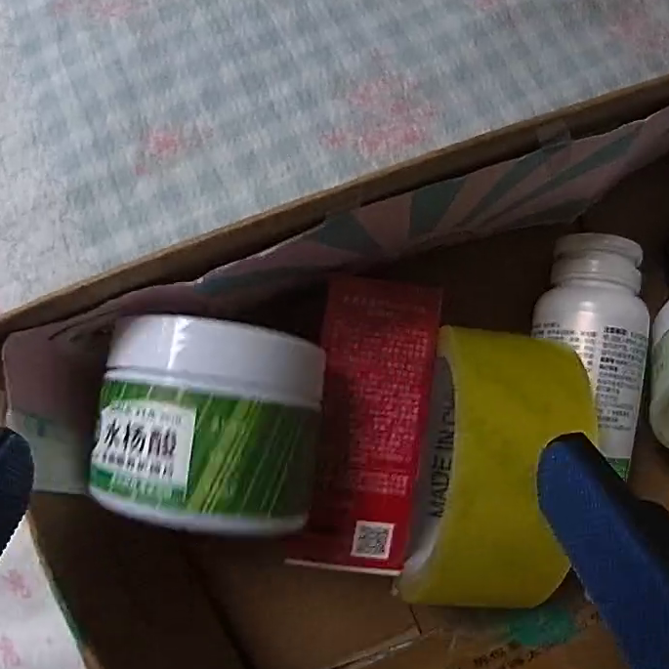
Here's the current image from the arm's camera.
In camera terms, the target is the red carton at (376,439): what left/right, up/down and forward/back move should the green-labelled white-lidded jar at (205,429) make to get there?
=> 5.2 cm to the right; 1.4 cm down; 3.8 cm forward
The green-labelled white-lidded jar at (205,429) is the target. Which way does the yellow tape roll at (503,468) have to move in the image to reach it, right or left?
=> left
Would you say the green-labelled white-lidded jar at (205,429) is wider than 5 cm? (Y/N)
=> Y
